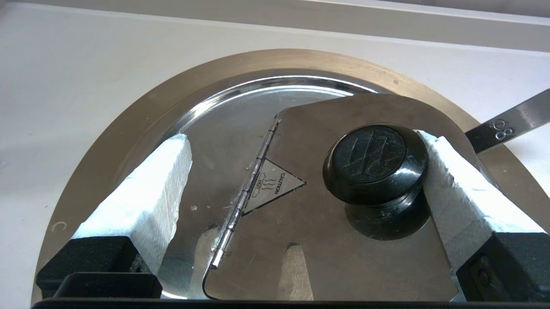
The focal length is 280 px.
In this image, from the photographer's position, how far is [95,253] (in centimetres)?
6.9

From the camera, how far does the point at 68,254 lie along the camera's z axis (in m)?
0.069

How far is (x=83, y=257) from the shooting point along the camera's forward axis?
0.069 m

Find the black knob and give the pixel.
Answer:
[375, 162]

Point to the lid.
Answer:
[223,128]

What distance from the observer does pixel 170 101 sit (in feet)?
0.639

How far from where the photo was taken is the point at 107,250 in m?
0.070

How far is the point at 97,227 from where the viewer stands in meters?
0.076

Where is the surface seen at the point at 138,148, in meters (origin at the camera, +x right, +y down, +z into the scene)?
(-0.084, -0.006, 0.170)

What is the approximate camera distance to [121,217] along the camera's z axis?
0.080 m

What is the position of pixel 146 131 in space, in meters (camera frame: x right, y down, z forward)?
(-0.082, -0.017, 0.177)

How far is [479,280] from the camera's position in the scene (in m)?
0.080
